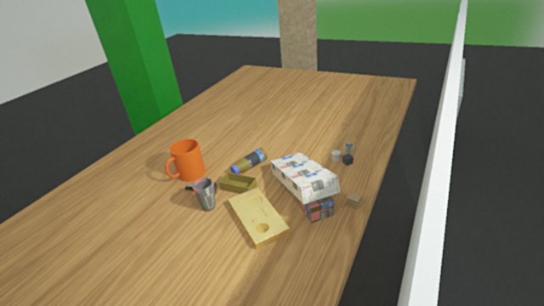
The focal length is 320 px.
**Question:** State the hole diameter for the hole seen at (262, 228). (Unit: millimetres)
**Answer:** 34

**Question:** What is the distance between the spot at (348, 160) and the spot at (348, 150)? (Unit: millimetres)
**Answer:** 47

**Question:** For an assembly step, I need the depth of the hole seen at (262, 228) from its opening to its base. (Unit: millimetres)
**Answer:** 19

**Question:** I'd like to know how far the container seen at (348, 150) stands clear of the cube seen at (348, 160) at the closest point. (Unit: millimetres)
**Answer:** 15

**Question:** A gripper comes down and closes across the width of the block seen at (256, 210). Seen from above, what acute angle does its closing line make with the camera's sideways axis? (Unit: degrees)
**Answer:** 24

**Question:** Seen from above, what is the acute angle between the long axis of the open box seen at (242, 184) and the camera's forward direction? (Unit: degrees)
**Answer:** 64

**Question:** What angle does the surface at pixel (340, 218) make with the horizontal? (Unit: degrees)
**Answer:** 0

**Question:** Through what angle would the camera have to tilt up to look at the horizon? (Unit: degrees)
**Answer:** 34

